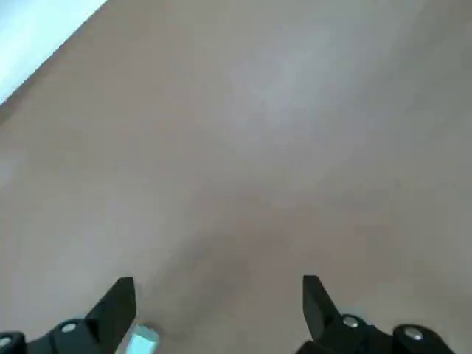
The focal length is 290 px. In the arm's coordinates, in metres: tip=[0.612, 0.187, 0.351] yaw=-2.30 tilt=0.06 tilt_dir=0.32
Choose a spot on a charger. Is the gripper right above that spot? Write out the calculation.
Charger: at (141, 340)
Going straight down, the gripper lands at: (242, 192)
Gap right in the picture ≈ -0.181 m
Gap up in the picture ≈ -0.261 m
Picture right, in the arm's axes = (cos(yaw), sin(yaw)) = (cos(-2.30), sin(-2.30)) = (-0.666, -0.746)
Picture up, in the arm's axes = (-sin(yaw), cos(yaw)) = (0.746, -0.666)
Move = gap right * picture right + gap up * picture up = -0.181 * (-0.666, -0.746) + (-0.261) * (0.746, -0.666) = (-0.074, 0.309) m
Goal = tip + move = (0.612, 0.187) + (-0.074, 0.309) = (0.538, 0.496) m
Distance to move = sqrt((-0.074)^2 + 0.309^2) = 0.318 m
Lined up (within 0.02 m)? 0.318 >= 0.02, so no
